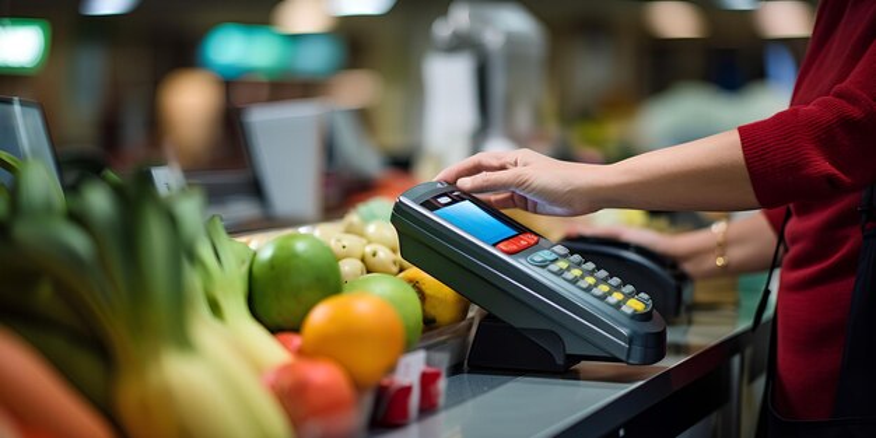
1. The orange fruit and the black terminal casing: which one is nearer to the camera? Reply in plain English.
Checking the orange fruit against the black terminal casing, the one with less depth is the orange fruit.
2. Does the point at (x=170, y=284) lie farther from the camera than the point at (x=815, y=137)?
Nope.
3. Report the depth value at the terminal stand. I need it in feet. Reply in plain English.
The z-distance from the camera to the terminal stand is 4.6 ft.
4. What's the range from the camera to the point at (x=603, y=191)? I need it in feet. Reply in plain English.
From where the picture was taken, the point at (x=603, y=191) is about 4.6 ft away.
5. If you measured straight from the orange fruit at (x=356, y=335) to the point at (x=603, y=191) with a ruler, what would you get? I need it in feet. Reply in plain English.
The segment joining the orange fruit at (x=356, y=335) and the point at (x=603, y=191) has a length of 1.1 ft.
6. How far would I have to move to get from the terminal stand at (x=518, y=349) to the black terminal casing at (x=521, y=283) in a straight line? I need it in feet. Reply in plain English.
As the crow flies, the terminal stand at (x=518, y=349) to the black terminal casing at (x=521, y=283) is 0.2 ft.
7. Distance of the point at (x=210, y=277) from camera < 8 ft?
Yep.
